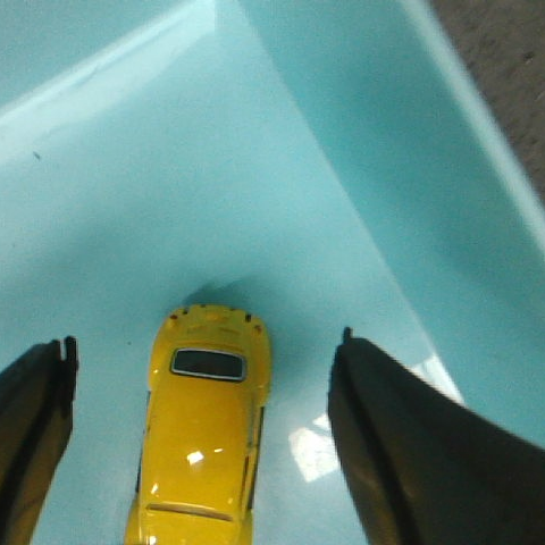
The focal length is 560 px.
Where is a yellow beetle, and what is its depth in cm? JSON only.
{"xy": [202, 432], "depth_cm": 19.0}
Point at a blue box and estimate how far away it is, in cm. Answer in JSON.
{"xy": [175, 170], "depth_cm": 23.7}
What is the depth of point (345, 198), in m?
0.229
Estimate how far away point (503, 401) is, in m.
0.193
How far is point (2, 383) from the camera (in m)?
0.092
